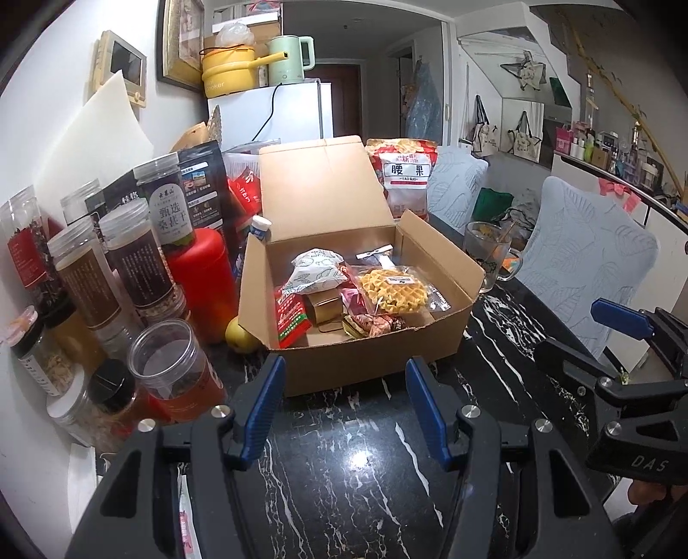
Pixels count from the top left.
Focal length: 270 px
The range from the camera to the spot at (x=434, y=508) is 18 cm.
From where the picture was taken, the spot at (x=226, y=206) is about 40 cm away.
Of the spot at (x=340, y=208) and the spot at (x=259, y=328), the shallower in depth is the spot at (x=259, y=328).
